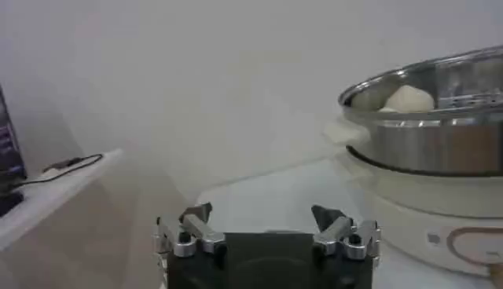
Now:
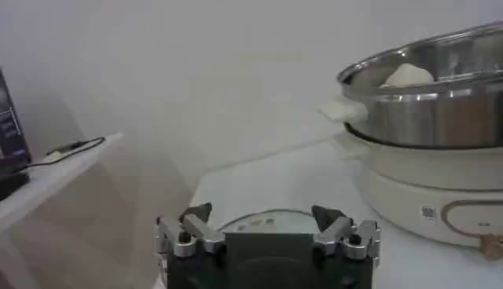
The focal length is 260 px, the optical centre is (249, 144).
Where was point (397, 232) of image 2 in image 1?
[401, 257]
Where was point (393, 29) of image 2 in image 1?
[392, 49]
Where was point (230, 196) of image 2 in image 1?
[230, 215]
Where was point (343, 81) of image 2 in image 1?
[343, 103]
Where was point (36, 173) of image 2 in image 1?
[32, 190]
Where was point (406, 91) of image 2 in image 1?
[408, 117]
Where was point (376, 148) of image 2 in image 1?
[378, 172]
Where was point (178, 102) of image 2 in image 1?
[178, 119]
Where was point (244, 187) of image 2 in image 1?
[243, 205]
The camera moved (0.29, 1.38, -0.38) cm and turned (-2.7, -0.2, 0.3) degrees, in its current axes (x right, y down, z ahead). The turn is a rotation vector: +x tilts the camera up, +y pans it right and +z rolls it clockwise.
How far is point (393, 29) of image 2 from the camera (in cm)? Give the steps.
Same point in image 1: (392, 49)
Lens distortion: small
With the camera's turn undone = (392, 49) rotated by (2.7, 0.2, -0.3) degrees = (395, 34)
Shift in y = 34 - 29 = 5 px, too small to triangulate
Estimated depth ≈ 59.8 cm
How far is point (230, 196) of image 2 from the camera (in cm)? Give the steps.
Same point in image 1: (230, 215)
Lens distortion: small
With the camera's turn undone = (230, 215) rotated by (2.7, 0.2, -0.3) degrees = (231, 202)
Shift in y = 202 - 196 = 6 px, too small to triangulate
Estimated depth ≈ 61.8 cm
